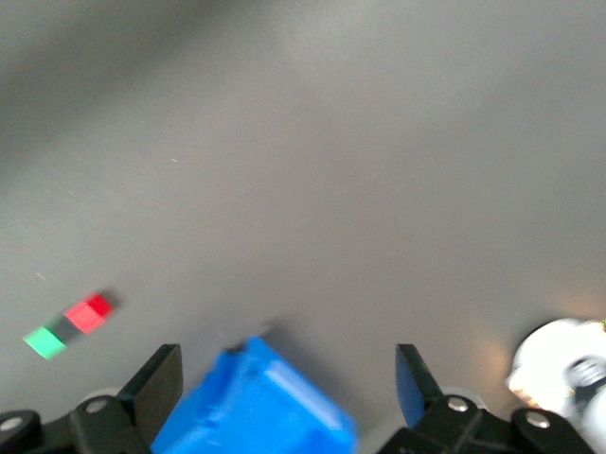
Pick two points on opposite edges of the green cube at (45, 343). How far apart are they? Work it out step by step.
True size ~ 4.8 cm
Edge pixels: (33, 331), (56, 354)
Size in the image = sqrt((56 - 33)**2 + (354 - 331)**2) = 33 px
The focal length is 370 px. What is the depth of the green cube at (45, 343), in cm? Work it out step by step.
Distance from the camera = focal length * true size / size in the image = 370 * 4.8 / 33 = 53.8 cm
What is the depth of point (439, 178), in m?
0.577
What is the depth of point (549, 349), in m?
0.634
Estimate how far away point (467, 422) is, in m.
0.097
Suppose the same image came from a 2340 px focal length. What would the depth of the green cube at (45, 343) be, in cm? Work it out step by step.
Distance from the camera = focal length * true size / size in the image = 2340 * 4.8 / 33 = 340.4 cm
